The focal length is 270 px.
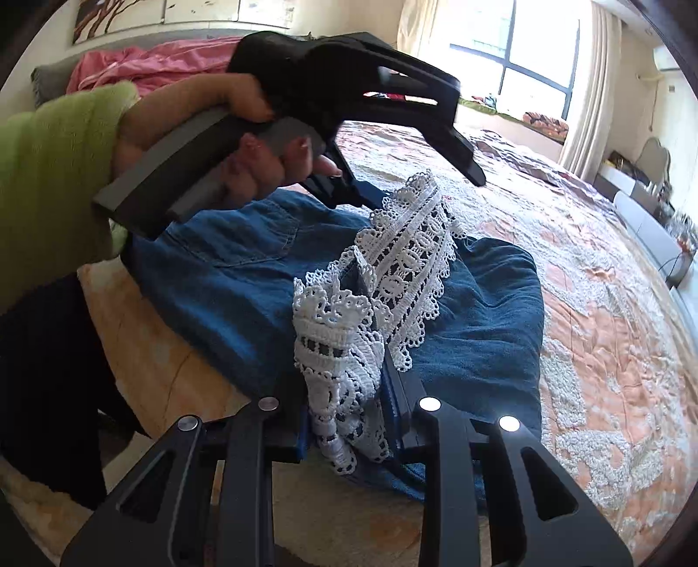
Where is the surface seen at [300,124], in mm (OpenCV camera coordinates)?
(-25, -87, 124)

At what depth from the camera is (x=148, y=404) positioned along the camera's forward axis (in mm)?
128

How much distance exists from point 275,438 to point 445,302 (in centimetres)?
13.4

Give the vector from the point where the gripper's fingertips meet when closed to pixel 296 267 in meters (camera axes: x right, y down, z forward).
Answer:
(-0.035, -0.050, 0.050)

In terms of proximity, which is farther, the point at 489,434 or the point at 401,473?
the point at 401,473

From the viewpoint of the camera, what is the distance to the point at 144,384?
13.2 centimetres

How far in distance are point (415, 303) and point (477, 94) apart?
3.174m

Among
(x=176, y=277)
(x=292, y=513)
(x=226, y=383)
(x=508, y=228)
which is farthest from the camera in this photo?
(x=508, y=228)

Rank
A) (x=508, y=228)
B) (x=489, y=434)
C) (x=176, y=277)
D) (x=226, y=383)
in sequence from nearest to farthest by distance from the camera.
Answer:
(x=489, y=434)
(x=226, y=383)
(x=176, y=277)
(x=508, y=228)

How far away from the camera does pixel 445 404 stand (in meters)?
0.074

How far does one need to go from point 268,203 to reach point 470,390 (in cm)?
21.9

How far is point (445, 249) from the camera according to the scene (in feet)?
0.551

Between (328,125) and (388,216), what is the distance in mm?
67

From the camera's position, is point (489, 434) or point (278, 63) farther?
point (278, 63)

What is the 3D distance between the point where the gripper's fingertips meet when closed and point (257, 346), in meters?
0.049

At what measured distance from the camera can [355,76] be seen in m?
0.107

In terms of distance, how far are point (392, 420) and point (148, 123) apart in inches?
6.29

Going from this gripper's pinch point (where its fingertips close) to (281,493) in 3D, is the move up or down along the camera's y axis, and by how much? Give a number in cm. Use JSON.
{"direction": "down", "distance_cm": 6.3}

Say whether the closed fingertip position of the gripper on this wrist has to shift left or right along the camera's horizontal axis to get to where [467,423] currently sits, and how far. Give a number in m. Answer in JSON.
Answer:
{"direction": "right", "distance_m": 0.036}

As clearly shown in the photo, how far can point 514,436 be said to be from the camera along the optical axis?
56 millimetres

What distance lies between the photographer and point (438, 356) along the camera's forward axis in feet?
0.451

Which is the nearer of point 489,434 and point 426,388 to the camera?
point 489,434

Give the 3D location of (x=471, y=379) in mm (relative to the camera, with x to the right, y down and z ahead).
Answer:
(65, 48, 123)

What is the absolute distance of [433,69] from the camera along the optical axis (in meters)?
0.103

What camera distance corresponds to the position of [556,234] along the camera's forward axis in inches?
13.11

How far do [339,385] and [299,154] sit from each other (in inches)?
4.34

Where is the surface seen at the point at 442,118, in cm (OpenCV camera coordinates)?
(5.3, -9.4, 12.1)
